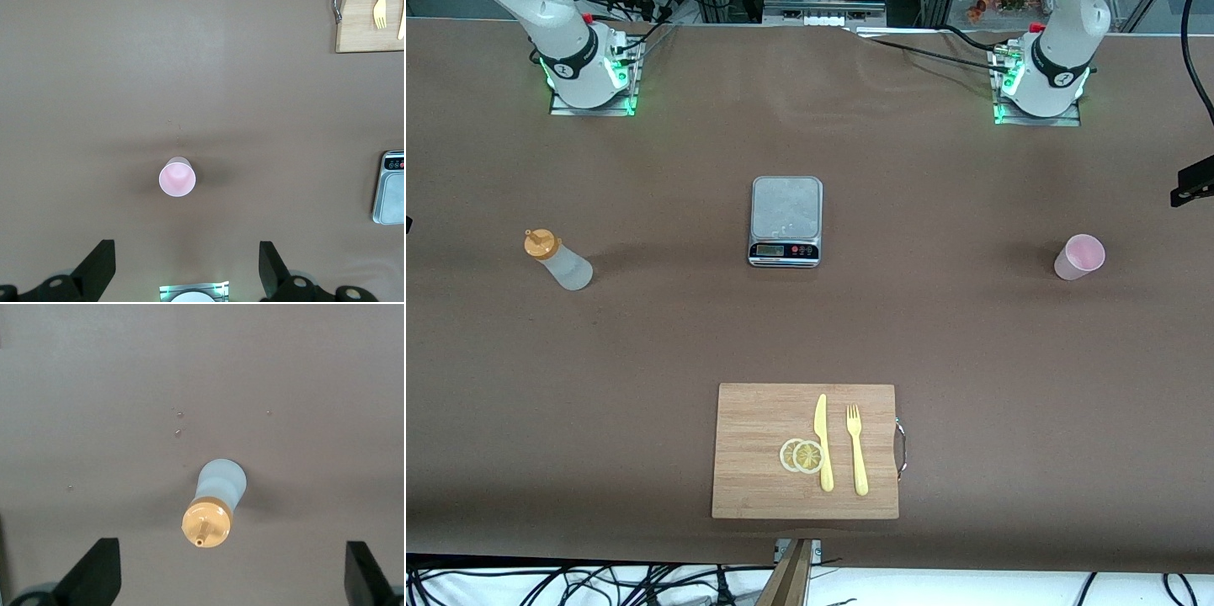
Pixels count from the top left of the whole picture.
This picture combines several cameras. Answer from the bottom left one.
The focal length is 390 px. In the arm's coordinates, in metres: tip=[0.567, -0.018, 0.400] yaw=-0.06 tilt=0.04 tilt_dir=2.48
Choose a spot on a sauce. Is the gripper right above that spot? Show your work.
Sauce: at (214, 508)
Spot straight below the gripper: (259, 423)
Gap right in the image ≈ -0.046 m
Gap up in the image ≈ -0.070 m
Image right, in the arm's axes = (cos(yaw), sin(yaw)) = (cos(-0.06), sin(-0.06)) = (0.998, -0.060)
Image up, in the arm's axes = (-sin(yaw), cos(yaw)) = (0.060, 0.998)
Move = gap right × image right + gap up × image up = -0.046 × (0.998, -0.060) + (-0.070) × (0.060, 0.998) = (-0.050, -0.067) m
New position = tip + move = (0.567, -0.018) + (-0.050, -0.067) = (0.517, -0.085) m
Distance to move = √((-0.050)² + (-0.067)²) = 0.084 m
Lined up (within 0.02 m)? 0.084 ≥ 0.02, so no
